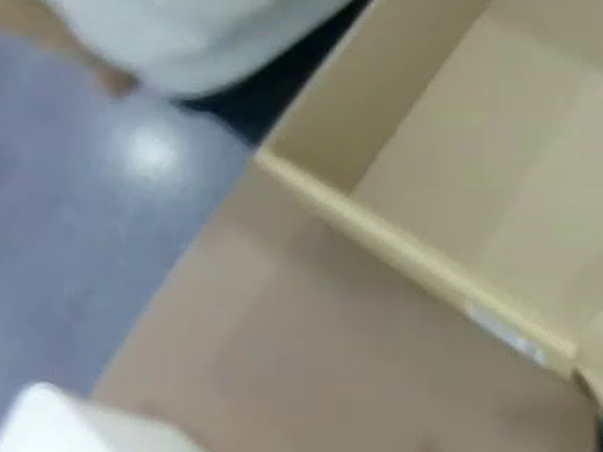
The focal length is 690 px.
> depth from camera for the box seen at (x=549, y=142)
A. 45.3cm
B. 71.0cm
A
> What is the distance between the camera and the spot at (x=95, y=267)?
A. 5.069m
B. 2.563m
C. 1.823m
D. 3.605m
C
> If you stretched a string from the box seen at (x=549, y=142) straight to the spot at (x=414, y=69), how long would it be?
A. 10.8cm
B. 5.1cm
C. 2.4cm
A
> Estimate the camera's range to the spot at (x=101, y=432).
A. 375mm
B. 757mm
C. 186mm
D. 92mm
A
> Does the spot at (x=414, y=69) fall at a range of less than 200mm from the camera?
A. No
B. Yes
A
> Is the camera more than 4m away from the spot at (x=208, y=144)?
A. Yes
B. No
B
